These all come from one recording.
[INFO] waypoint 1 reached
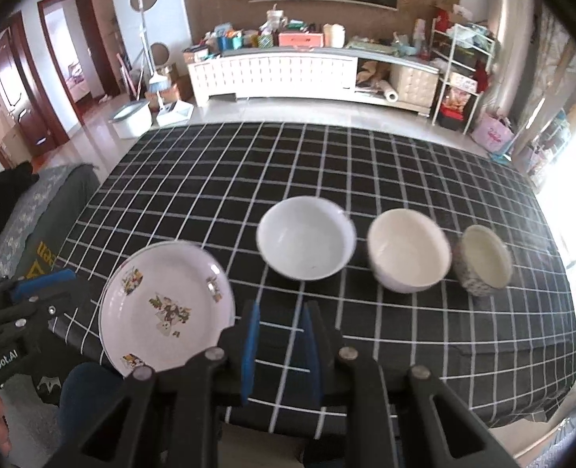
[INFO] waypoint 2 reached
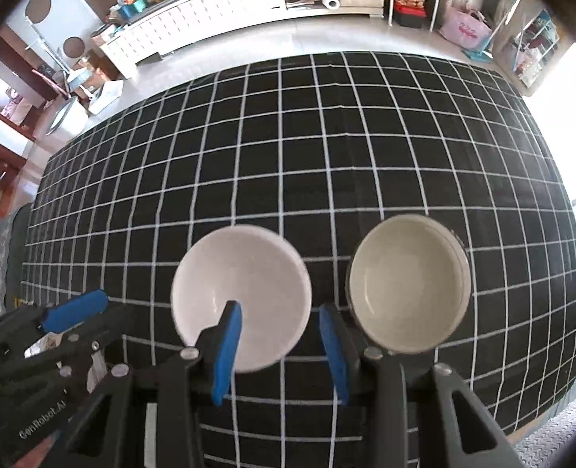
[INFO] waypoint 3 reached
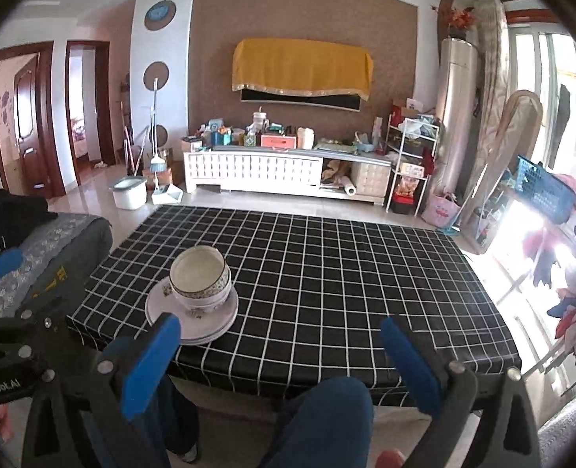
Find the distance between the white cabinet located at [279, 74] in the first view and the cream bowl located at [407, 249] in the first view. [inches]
61.6 in
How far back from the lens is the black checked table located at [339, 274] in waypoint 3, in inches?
23.7 in
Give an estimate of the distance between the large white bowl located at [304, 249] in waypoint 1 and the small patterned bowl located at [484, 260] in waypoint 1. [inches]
10.5 in
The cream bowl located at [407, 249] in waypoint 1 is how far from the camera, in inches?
11.9 in
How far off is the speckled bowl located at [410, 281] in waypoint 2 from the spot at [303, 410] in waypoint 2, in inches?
6.2 in
